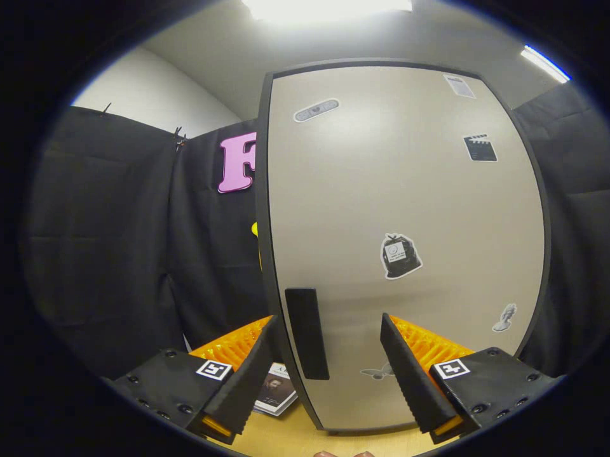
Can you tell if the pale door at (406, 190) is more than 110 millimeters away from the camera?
yes

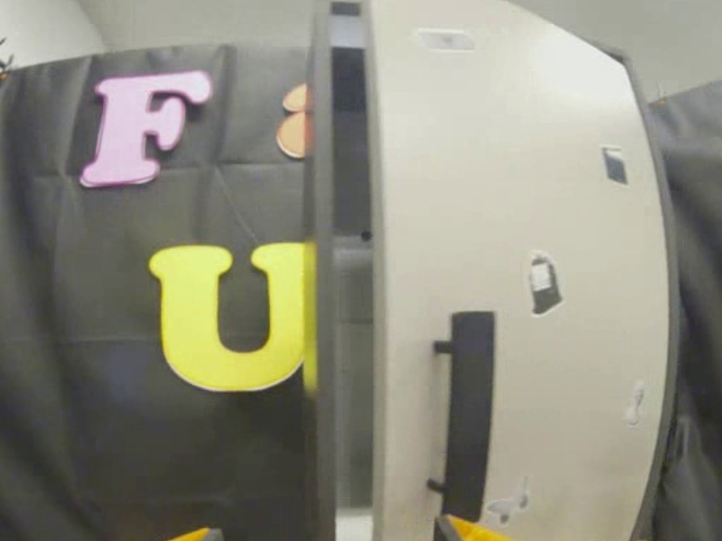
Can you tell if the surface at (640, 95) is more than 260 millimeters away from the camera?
yes

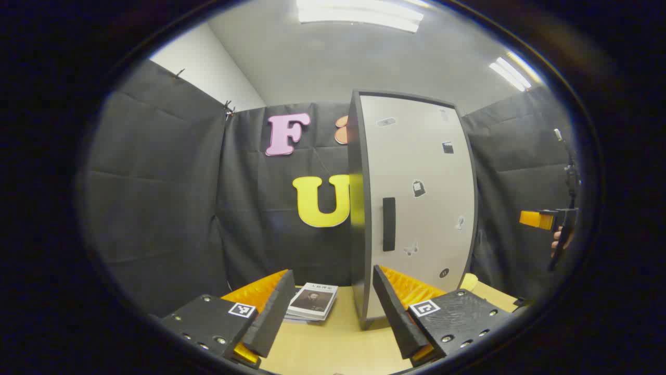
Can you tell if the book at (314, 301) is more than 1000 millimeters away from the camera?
no

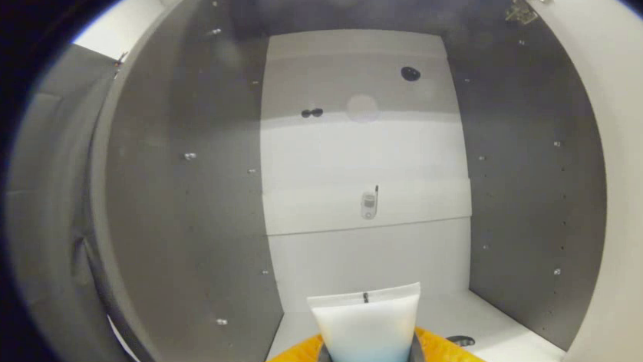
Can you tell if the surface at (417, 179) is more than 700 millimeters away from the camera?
no

